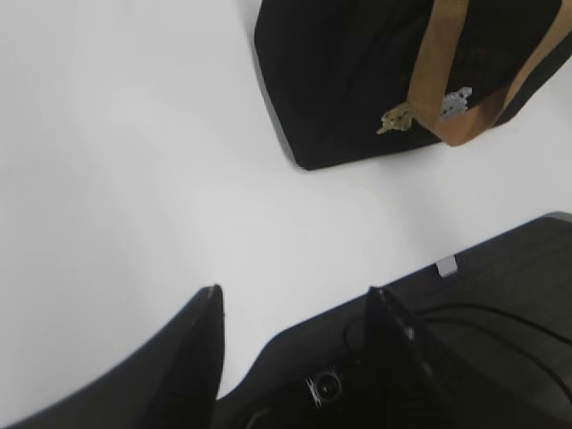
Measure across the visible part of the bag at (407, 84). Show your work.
Real size ≈ 23.4 cm
Endpoints: (265, 84), (542, 84)
Size in pixels = 542 - 265 = 277 px
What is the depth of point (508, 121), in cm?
44.7
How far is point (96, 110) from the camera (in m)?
0.39
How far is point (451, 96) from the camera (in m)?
0.33
